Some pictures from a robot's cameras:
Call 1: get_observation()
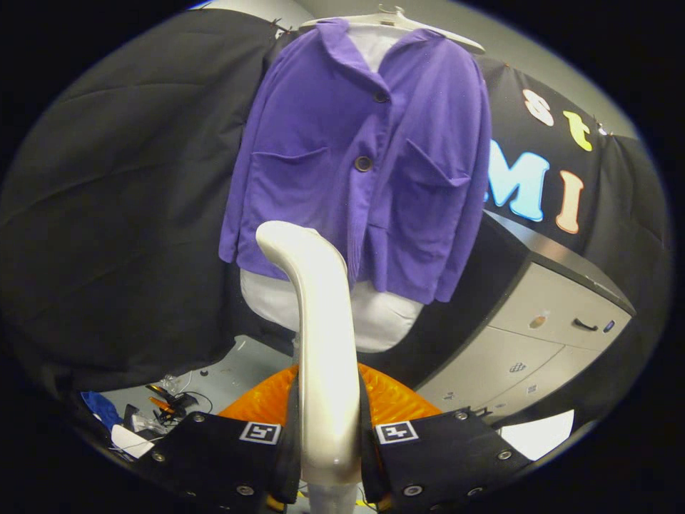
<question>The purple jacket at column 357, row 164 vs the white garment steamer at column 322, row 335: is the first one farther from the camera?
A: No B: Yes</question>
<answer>B</answer>
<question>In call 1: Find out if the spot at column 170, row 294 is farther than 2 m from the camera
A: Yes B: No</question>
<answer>B</answer>
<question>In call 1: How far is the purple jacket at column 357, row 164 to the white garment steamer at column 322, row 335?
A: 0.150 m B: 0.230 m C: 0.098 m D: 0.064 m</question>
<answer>B</answer>
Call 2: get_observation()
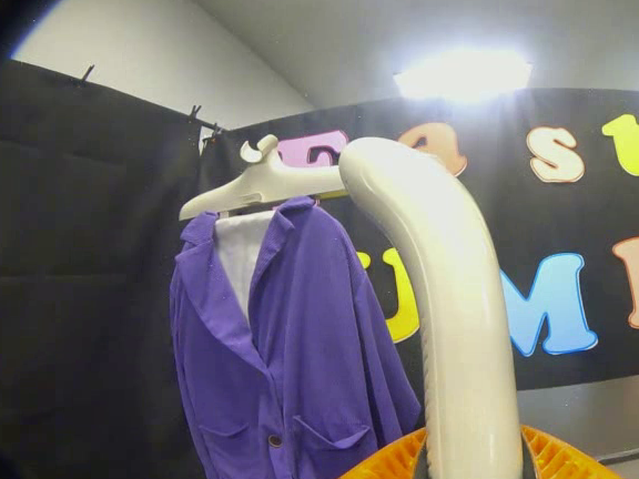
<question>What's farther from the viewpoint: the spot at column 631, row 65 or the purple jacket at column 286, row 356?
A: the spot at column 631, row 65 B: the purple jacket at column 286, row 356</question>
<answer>A</answer>
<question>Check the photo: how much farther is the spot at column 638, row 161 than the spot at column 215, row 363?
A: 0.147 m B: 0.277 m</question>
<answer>B</answer>
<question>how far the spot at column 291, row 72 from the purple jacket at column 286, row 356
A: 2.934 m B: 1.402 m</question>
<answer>A</answer>
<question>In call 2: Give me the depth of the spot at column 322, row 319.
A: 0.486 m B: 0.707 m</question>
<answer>A</answer>
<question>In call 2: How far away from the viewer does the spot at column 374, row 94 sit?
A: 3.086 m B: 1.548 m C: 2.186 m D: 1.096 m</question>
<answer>A</answer>
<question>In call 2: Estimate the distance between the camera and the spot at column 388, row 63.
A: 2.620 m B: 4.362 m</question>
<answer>A</answer>
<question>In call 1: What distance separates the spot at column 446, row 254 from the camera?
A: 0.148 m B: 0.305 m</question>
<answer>B</answer>
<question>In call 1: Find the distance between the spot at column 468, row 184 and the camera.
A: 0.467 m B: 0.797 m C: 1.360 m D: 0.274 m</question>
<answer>D</answer>
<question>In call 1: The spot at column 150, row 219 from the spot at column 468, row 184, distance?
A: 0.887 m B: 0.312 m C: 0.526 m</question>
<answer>A</answer>
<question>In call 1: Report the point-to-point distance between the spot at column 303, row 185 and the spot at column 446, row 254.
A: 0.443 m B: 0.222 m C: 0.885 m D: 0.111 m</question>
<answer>B</answer>
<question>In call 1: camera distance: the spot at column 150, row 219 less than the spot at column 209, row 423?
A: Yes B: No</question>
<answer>B</answer>
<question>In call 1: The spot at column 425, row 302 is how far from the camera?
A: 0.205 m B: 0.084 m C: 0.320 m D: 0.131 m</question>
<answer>C</answer>
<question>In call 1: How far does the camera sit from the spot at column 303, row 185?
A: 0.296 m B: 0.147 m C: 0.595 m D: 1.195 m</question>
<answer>A</answer>
